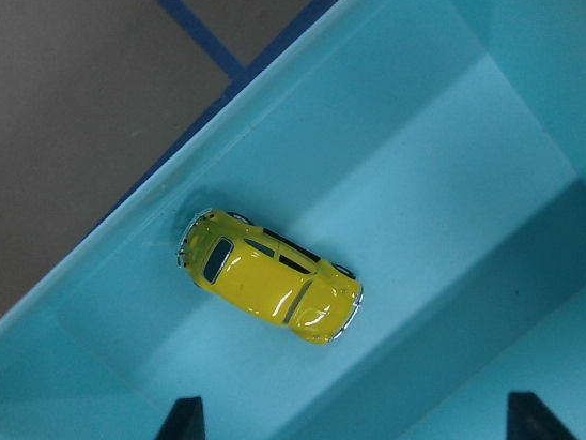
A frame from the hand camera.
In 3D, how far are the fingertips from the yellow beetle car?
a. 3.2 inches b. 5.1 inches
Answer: b.
